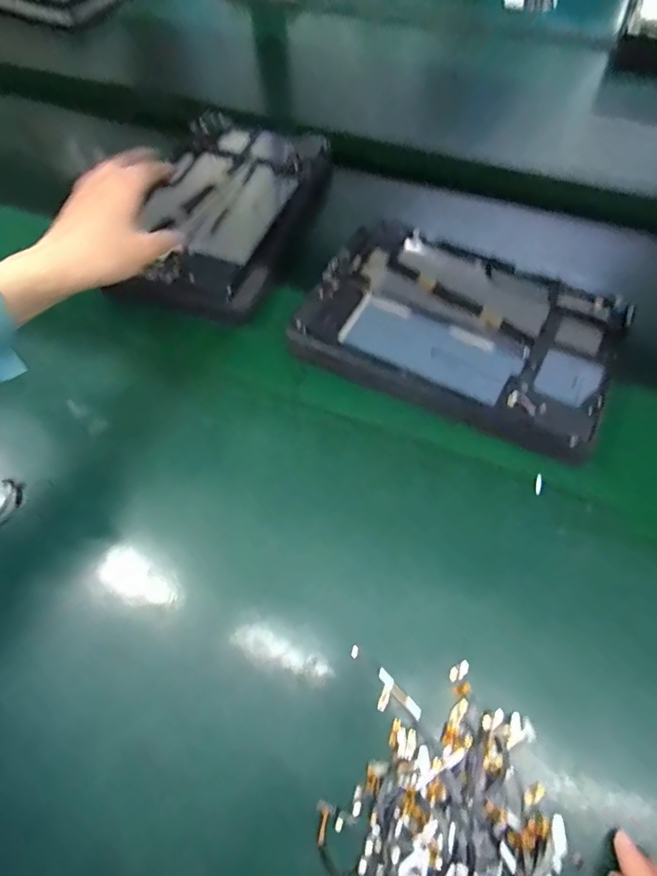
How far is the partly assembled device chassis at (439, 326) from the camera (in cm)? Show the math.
Opposite edges: (309, 293), (606, 399)
Actual size ≈ 25.6 cm
Apparent size = √((606 − 309)² + (399 − 293)²) = 315 px
Focal length ≈ 460 px
Distance = focal length × actual size ÷ apparent size = 460 × 25.6 ÷ 315 = 37.4 cm
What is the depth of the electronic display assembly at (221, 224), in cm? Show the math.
Opposite edges: (109, 289), (328, 142)
Actual size ≈ 25.6 cm
Apparent size = √((328 − 109)² + (289 − 142)²) = 264 px
Distance = focal length × actual size ÷ apparent size = 460 × 25.6 ÷ 264 = 44.6 cm
